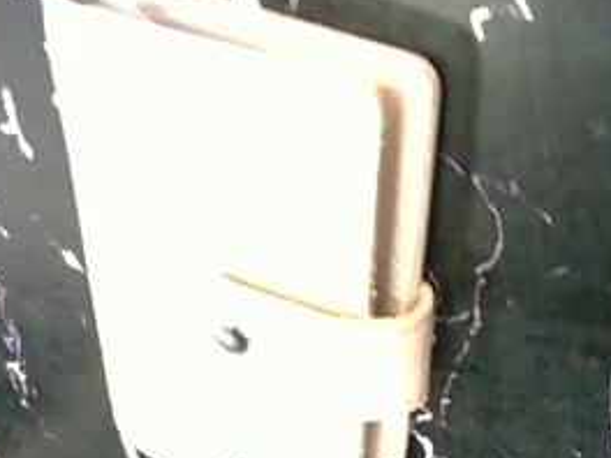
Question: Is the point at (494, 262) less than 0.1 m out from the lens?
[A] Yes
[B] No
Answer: B

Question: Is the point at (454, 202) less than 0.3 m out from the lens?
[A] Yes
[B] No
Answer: A

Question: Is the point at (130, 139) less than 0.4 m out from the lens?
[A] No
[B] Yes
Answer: B

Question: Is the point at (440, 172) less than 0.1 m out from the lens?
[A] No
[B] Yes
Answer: A

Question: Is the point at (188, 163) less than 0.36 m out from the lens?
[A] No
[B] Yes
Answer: B

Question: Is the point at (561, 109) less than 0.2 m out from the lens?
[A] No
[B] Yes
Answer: B

